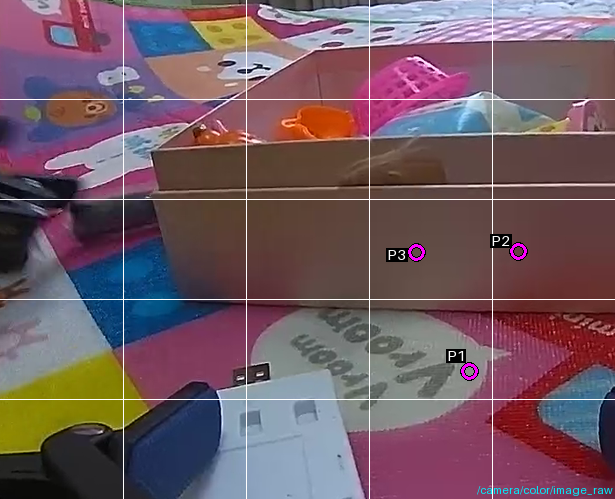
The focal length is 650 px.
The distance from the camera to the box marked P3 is 22.3 cm.
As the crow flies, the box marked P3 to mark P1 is 4.9 cm.
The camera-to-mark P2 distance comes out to 21.0 cm.
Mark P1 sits 19.3 cm from the camera.
